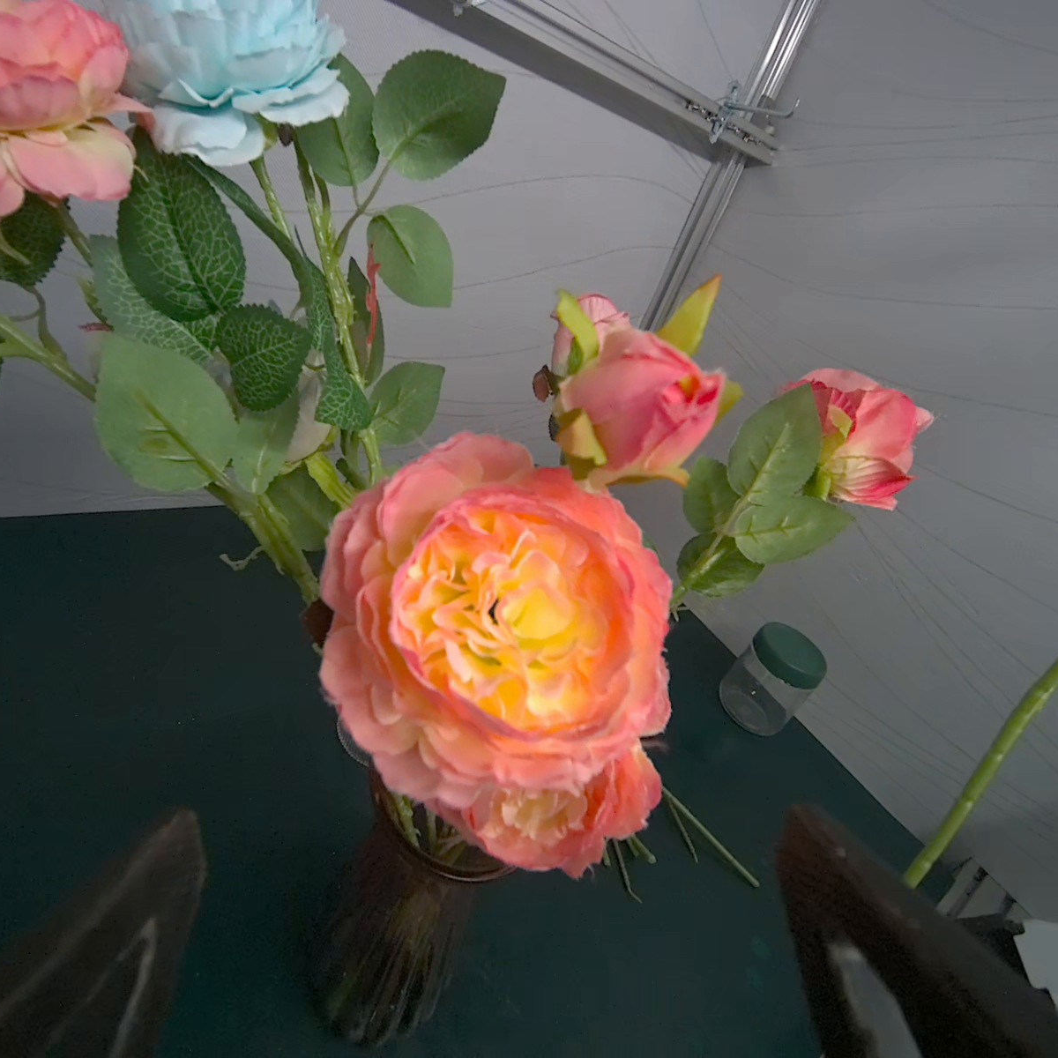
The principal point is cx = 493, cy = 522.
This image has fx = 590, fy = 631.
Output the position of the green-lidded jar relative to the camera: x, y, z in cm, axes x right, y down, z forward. (33.0, 18.3, 69.2)
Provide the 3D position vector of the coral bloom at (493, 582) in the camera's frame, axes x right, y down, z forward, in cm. (0.1, 1.4, 12.8)
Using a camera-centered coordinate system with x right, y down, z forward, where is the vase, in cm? (-5.7, 22.6, 33.4)
